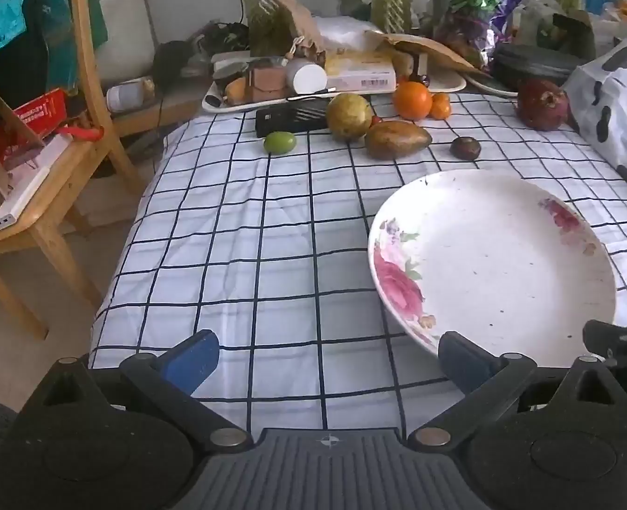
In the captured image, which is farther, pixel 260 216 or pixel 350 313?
pixel 260 216

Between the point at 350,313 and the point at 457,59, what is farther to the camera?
the point at 457,59

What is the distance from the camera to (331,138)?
0.410m

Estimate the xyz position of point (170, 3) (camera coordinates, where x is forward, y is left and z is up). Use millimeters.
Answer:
(827, 470, 803)

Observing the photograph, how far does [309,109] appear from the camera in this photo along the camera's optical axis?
1.450 feet

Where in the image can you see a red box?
[37, 113]

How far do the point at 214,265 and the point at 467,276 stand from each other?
0.674ft

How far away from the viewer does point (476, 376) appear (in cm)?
9.7

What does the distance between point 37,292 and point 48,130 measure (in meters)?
0.613

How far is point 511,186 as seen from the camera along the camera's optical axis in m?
0.278

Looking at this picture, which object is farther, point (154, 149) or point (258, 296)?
point (154, 149)

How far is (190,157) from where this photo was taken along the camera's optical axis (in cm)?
41.1

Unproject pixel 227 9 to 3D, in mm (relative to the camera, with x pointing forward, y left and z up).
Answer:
(890, 287, 790)

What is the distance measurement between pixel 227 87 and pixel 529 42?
2.093 feet

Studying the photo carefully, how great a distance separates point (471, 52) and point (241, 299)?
54.0cm

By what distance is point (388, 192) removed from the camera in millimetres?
329

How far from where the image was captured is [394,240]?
265 mm

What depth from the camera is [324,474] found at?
5.1cm
